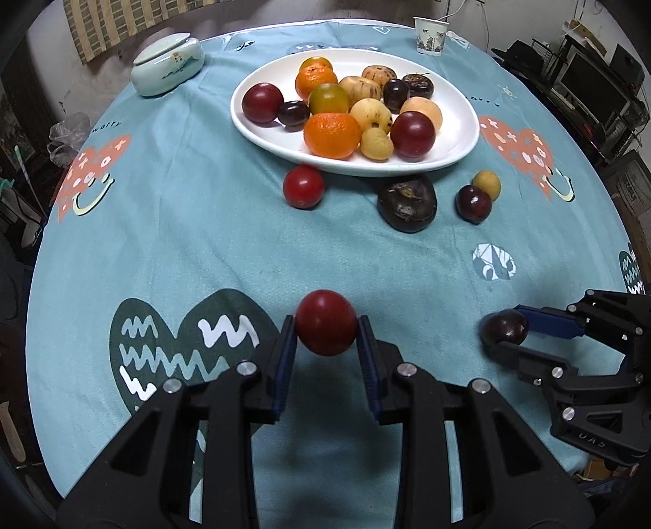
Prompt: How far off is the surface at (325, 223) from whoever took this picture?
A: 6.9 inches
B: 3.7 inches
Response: A

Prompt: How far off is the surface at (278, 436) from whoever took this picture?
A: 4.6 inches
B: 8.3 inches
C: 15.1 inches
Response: A

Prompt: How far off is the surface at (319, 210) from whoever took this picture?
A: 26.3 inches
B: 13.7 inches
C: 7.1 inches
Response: C

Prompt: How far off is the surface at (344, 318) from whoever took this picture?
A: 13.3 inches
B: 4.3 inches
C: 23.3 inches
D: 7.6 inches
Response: B

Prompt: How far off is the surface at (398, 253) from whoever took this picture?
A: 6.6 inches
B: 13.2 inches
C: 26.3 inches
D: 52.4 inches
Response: A

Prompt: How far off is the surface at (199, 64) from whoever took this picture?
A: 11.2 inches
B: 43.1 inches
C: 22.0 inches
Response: A

